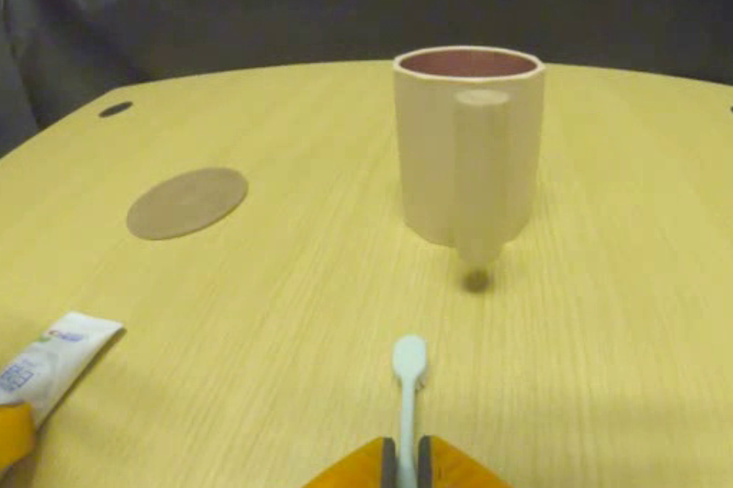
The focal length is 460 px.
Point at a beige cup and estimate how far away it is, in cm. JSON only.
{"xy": [463, 115], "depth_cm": 16.4}
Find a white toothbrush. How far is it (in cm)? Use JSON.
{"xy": [411, 348], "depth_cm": 19.2}
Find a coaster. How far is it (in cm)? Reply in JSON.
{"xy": [195, 198], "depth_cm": 31.4}
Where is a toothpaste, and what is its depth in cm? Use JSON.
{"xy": [36, 379], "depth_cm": 16.7}
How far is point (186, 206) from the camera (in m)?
0.306
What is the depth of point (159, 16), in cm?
56.8
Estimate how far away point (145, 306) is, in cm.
22.6
